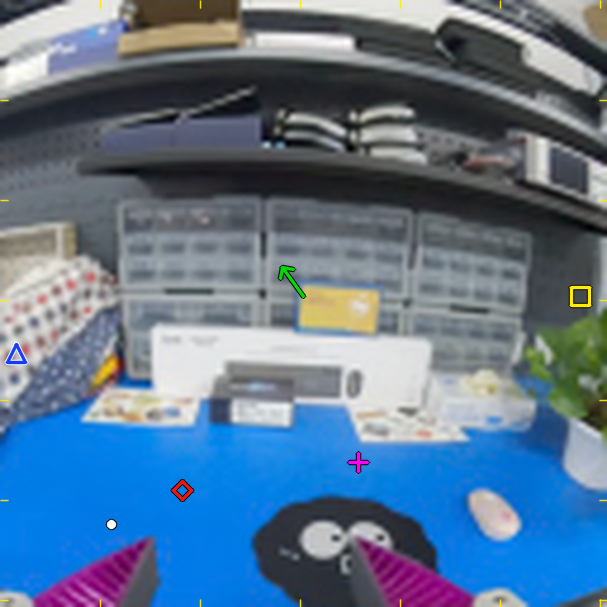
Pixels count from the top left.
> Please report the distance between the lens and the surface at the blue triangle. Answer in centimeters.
It's 61.4 cm away.
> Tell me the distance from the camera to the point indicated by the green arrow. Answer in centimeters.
It's about 80.5 cm away.
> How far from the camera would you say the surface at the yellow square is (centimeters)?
Approximately 101.7 cm.
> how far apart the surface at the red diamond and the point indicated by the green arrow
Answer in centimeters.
The distance is about 45.8 cm.
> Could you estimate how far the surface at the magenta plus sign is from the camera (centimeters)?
The surface at the magenta plus sign sits about 60.1 cm away.
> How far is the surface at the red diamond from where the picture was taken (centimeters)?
The camera is 49.5 cm from the surface at the red diamond.
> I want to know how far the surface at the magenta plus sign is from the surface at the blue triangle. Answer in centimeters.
I get 62.3 cm.
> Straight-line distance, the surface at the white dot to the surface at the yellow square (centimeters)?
125.7 cm or so.
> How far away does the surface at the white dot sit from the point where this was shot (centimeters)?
Looks like 40.7 cm.
